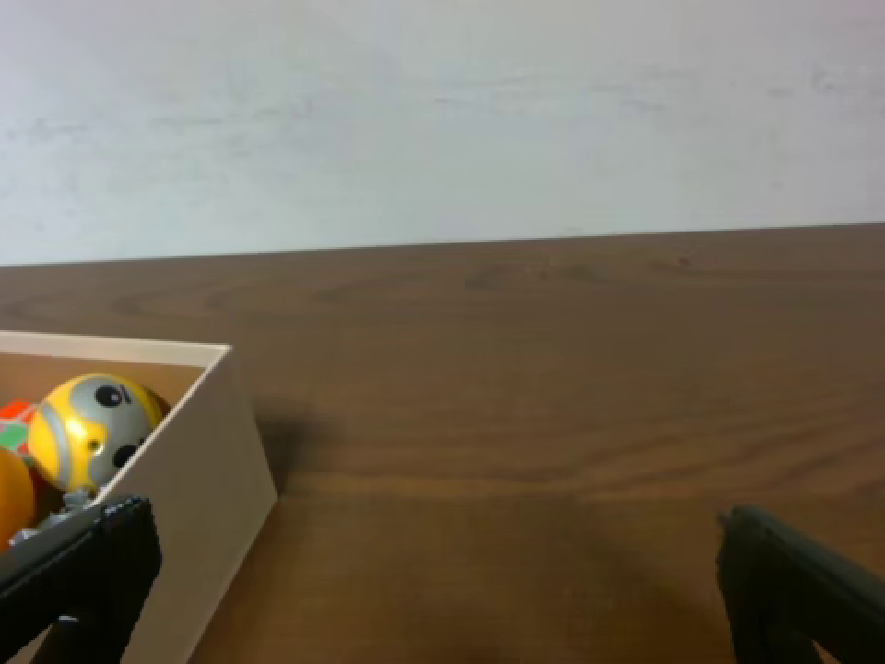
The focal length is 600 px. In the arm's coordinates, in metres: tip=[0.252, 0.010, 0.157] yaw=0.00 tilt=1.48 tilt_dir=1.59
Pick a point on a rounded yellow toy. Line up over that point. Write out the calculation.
Rounded yellow toy: pixel (96, 417)
Spot straight below the gripper: below the picture
Error right in the picture: about -0.165 m
Error up in the picture: about 0.149 m
Picture right, in the arm's axes = (cos(yaw), sin(yaw)) = (cos(0.00), sin(0.00)) = (1.000, 0.000)
Picture up, in the arm's axes = (-sin(yaw), cos(yaw)) = (0.000, 1.000)
Move = error right * picture right + error up * picture up = -0.165 * (1.000, 0.000) + 0.149 * (0.000, 1.000) = (-0.165, 0.149) m
Target = tip + move = (0.252, 0.010) + (-0.165, 0.149) = (0.087, 0.159) m
Length of the move = sqrt((-0.165)^2 + 0.149^2) = 0.222 m
Lined up to begin with (within 0.02 m)? 0.222 >= 0.02, so no
